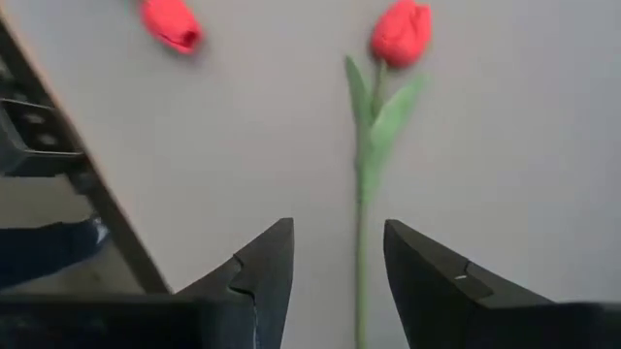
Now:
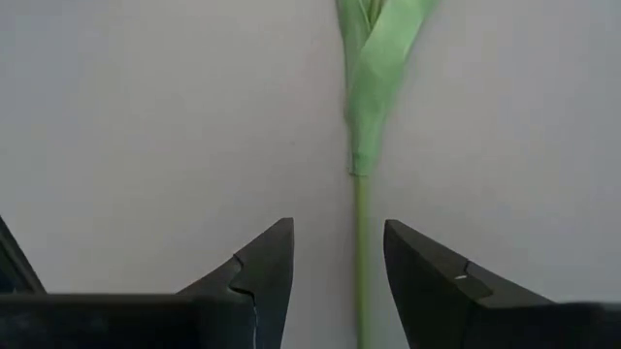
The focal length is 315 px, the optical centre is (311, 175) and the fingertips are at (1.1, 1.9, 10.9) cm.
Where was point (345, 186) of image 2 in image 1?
[351, 210]
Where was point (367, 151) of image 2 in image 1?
[368, 188]
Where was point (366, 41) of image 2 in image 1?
[374, 122]
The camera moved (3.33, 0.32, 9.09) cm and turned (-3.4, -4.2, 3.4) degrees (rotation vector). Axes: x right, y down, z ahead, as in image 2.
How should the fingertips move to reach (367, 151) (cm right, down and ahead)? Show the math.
Match in image 1: (368, 188)
Lens distortion: small
Corrected for the turn = (368, 188) rotated by (3.4, 4.2, -3.4) degrees = (392, 165)
Parallax in x = 392 - 367 = 25 px
Pixels from centre = 392 - 311 = 81 px
Depth = (focal length × move right - pixels from centre × move ahead) / parallax = (315 × 3.33 - 81 × 9.09) / 25 = (1048.95 - 736.29) / 25 = 312.66 / 25 = 12.5 cm
Right of the camera = (x - centre x) × depth / focal length = (367 - 311) × 12.5 / 315 = 2.2 cm
Down from the camera = (y - centre y) × depth / focal length = (151 - 175) × 12.5 / 315 = -1.0 cm
From the fingertips = (right, down, depth) - fingertips = (2.2, -1.0, 12.5) - (1.1, 1.9, 10.9) = (1.1, -2.9, 1.6) cm
Would closing now pinch that exact spot? no
